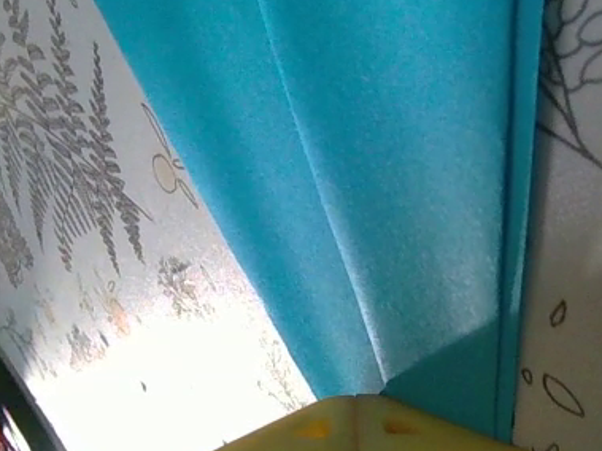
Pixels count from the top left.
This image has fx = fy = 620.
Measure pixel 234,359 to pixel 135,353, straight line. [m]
0.06 metres

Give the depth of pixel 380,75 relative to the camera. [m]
0.07 metres

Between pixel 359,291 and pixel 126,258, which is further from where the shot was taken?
pixel 126,258

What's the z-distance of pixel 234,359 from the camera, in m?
0.13 metres

